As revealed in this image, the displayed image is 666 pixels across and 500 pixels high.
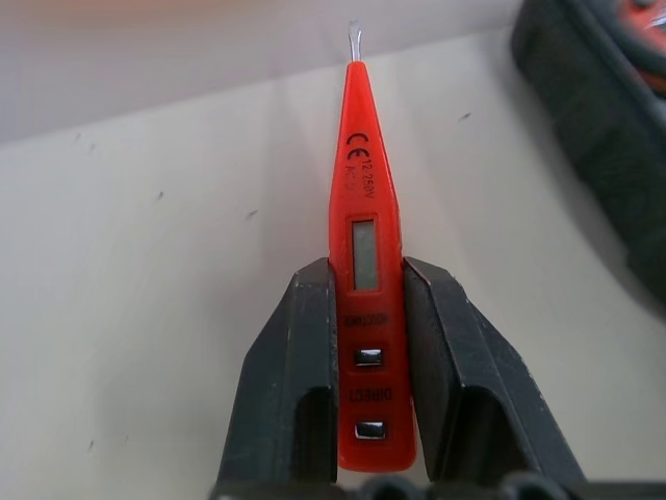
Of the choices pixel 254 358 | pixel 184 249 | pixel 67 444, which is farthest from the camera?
pixel 184 249

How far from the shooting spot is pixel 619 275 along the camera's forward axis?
0.107 m

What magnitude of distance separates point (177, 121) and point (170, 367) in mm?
77

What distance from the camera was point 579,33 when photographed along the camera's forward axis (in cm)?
11.5

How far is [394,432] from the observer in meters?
0.080

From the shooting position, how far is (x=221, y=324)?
0.100m

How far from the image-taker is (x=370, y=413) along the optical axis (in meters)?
0.081

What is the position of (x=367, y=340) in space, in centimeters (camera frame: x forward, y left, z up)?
(8.4, -0.7, -1.8)

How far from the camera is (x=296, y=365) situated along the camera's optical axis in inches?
2.47

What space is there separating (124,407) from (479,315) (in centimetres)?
8.0

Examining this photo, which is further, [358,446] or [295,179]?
[295,179]

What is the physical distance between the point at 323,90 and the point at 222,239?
61 millimetres

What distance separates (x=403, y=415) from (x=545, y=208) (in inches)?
2.85

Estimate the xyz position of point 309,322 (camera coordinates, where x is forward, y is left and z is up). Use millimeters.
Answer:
(70, 4, -12)

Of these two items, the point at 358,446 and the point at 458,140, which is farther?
the point at 458,140

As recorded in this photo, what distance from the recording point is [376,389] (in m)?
0.082

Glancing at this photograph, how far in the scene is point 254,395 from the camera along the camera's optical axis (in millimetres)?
61

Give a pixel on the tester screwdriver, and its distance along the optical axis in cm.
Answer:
(367,260), 9.0 cm
